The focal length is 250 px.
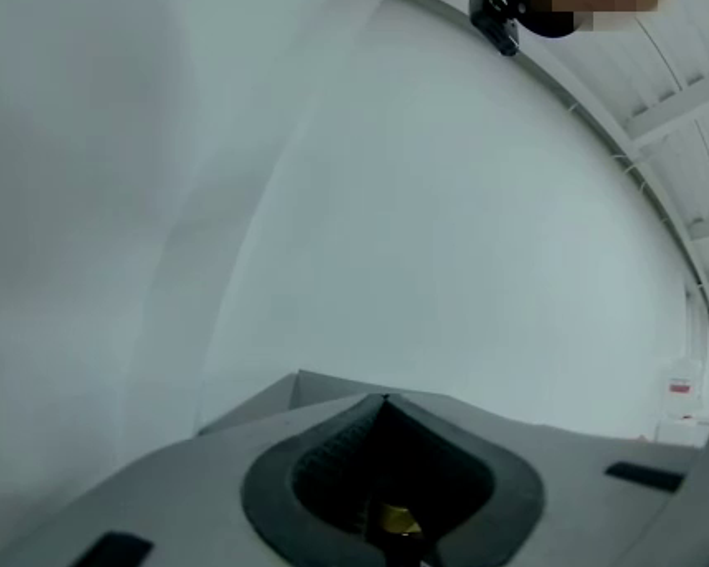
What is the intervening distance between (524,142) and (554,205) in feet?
0.953

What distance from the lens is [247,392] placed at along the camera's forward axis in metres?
0.485

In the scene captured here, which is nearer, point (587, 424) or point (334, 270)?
point (334, 270)

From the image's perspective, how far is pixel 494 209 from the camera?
27.48 inches

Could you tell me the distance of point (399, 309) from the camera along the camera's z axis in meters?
0.583

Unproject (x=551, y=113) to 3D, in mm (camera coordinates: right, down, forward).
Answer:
(1027, -897, 911)

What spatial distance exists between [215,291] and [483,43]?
1614mm

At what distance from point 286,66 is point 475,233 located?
28.27 inches

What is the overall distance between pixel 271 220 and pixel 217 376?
347 millimetres

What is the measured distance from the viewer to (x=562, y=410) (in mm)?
686

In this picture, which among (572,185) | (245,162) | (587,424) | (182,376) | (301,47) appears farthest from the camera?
(572,185)

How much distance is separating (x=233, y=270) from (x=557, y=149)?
4.584ft

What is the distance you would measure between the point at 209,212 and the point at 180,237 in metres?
0.072

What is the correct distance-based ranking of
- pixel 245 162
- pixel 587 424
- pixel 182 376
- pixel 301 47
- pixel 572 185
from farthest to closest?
1. pixel 572 185
2. pixel 587 424
3. pixel 301 47
4. pixel 245 162
5. pixel 182 376

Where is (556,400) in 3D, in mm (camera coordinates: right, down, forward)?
(700, 431, 682)

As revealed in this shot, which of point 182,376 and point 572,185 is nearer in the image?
point 182,376

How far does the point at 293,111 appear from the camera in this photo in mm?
538

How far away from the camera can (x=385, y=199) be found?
1.992ft

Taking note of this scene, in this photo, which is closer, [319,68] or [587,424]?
[319,68]

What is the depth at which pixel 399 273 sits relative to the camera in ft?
1.942

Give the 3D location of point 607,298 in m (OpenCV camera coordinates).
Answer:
(1.161, 0.090, 0.828)

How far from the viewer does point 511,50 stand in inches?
33.79

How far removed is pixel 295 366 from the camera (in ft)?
1.683
